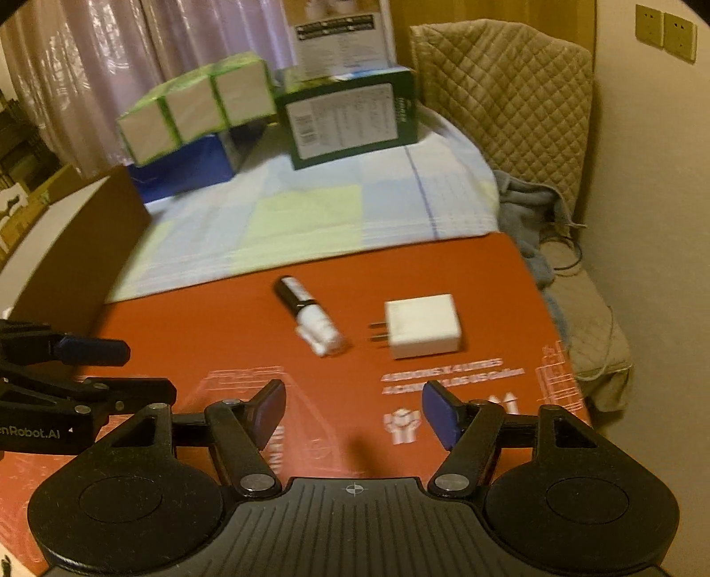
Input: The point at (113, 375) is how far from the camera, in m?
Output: 0.286
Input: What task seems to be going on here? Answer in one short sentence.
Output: A robot seems to be getting ready to pick up a small item from the orange surface.
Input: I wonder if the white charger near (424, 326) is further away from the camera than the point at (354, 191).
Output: no
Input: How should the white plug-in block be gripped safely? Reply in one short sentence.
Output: Hold it by the sides of its body and keep clear of the metal prongs.
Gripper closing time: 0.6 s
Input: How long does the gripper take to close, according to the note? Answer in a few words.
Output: 0.6 s
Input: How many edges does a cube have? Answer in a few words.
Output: Twelve edges
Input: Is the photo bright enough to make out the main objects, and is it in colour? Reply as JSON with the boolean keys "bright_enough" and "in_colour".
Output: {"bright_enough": true, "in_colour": true}
